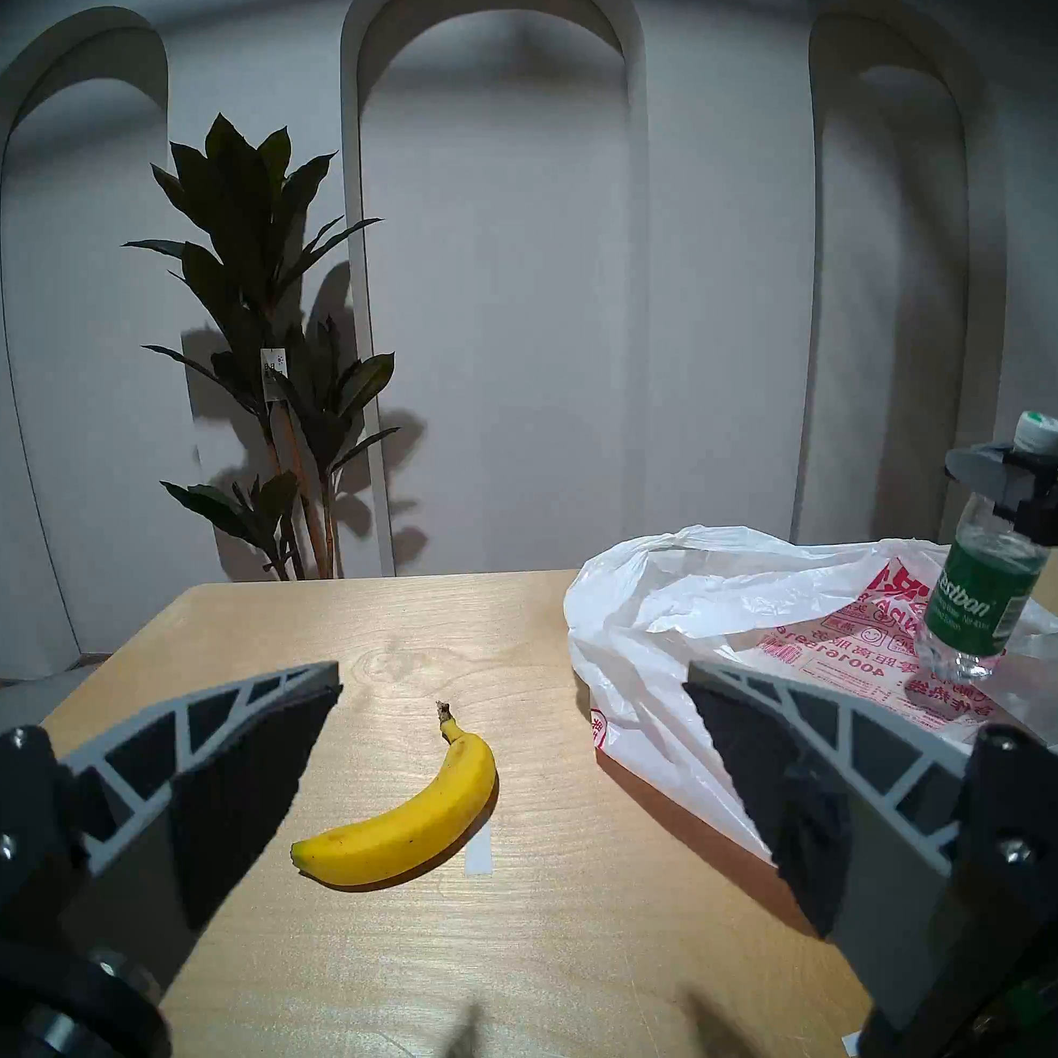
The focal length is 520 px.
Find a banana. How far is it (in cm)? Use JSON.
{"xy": [412, 818], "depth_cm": 25.7}
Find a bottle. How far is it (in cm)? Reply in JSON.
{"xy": [982, 589], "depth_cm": 28.3}
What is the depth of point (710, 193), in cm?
133.4
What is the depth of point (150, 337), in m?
1.50
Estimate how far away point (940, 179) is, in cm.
151.9
